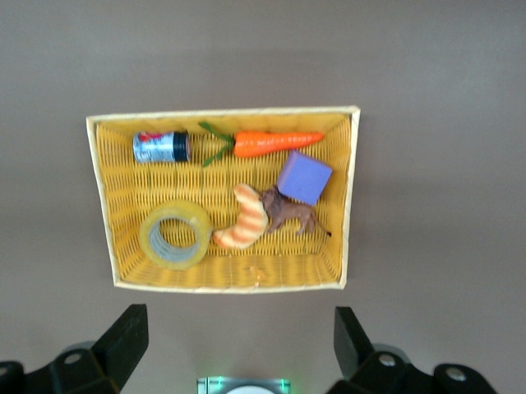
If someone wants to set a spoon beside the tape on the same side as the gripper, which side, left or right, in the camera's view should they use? right
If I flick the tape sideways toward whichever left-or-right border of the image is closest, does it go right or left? left
